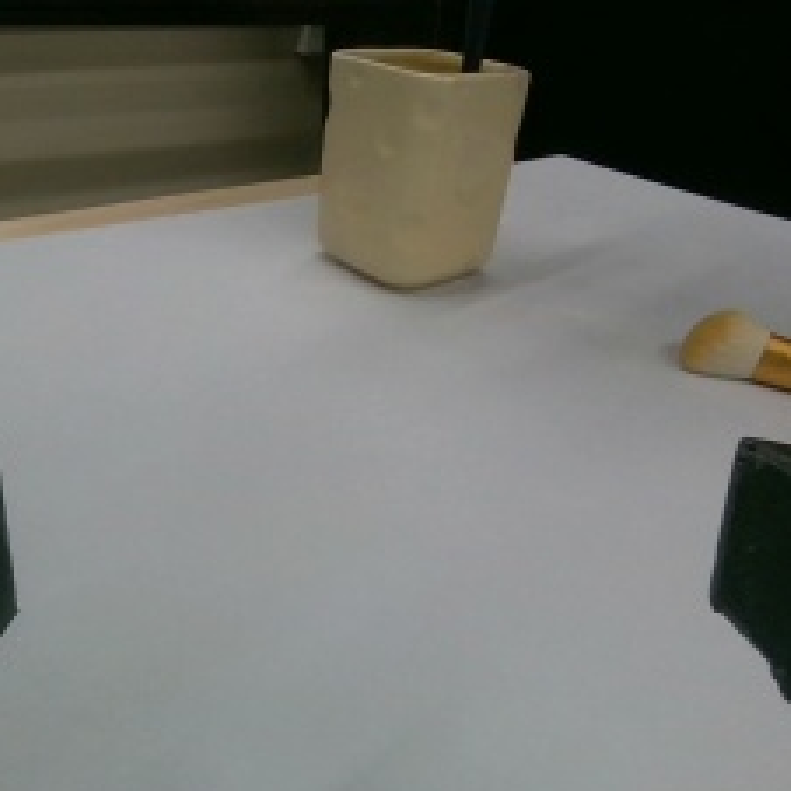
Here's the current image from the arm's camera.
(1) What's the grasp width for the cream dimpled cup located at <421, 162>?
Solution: 3.8 inches
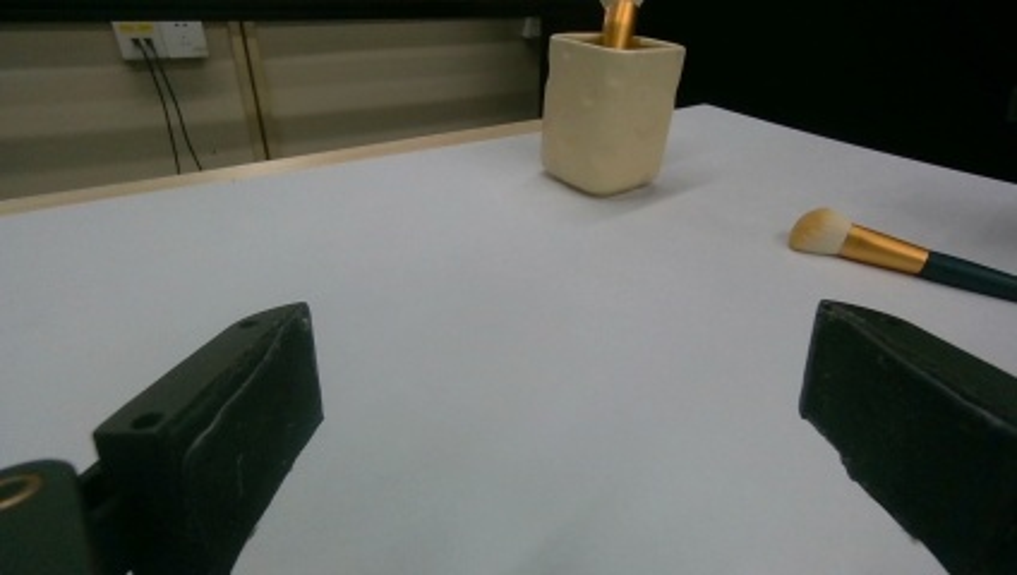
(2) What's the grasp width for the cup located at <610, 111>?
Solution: 3.7 inches
